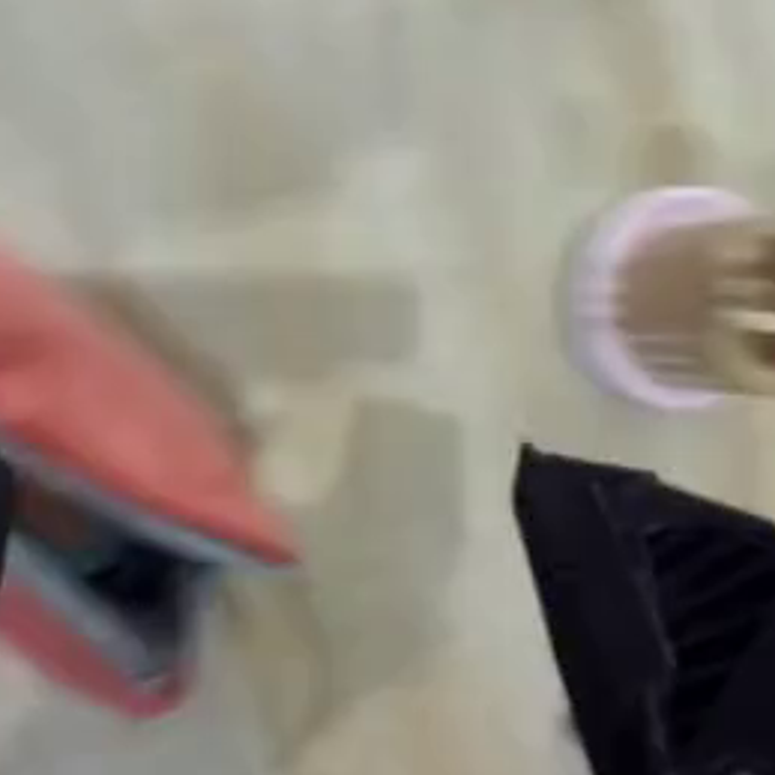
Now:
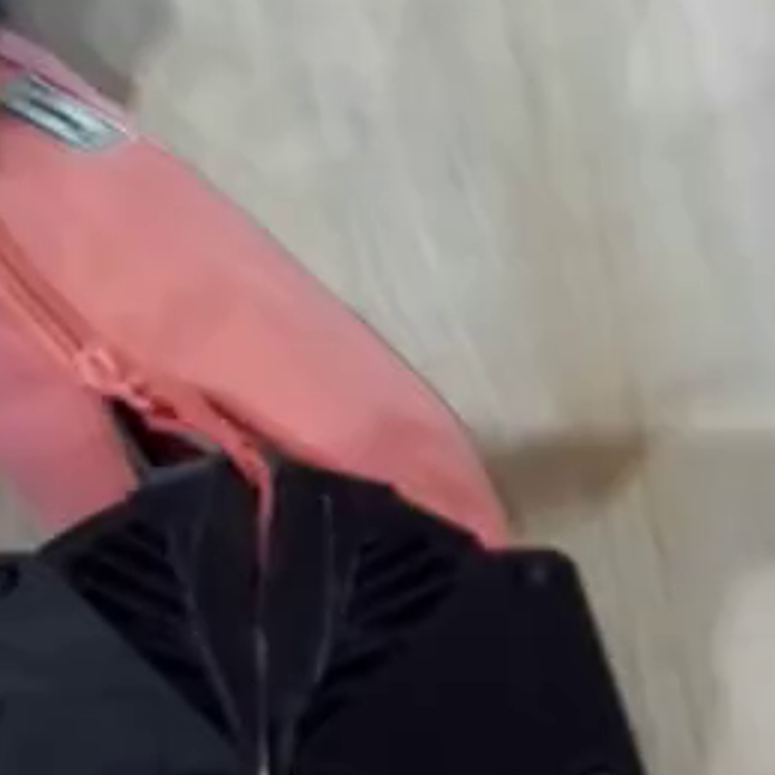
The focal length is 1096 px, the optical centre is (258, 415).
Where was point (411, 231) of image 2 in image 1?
[151, 252]
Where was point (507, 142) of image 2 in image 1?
[223, 175]
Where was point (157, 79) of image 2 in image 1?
out of view
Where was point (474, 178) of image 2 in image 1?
[199, 205]
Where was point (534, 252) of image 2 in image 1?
[250, 266]
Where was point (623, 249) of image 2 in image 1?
[316, 262]
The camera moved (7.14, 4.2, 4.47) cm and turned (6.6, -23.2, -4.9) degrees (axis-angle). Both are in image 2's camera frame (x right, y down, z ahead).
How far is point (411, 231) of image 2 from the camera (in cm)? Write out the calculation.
Same point in image 1: (151, 252)
Lens distortion: small
Corrected for the turn = (151, 252) rotated by (-6.6, 23.2, 4.9) degrees = (614, 387)
Shift in x = 614 - 411 = 203 px
Pixels from centre = 614 - 258 = 356 px
Depth = (focal length * move right - pixels from centre * move ahead) / shift = (1096 * 7.14 - 356 * 4.47) / 203 = (7825.44 - 1591.32) / 203 = 6234.12 / 203 = 30.7 cm
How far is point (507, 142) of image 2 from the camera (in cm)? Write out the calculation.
Same point in image 1: (223, 175)
Lens distortion: small
Corrected for the turn = (223, 175) rotated by (-6.6, 23.2, 4.9) degrees = (700, 311)
Shift in x = 700 - 507 = 193 px
Pixels from centre = 700 - 258 = 442 px
Depth = (focal length * move right - pixels from centre * move ahead) / shift = (1096 * 7.14 - 442 * 4.47) / 193 = (7825.44 - 1975.74) / 193 = 5849.7 / 193 = 30.3 cm
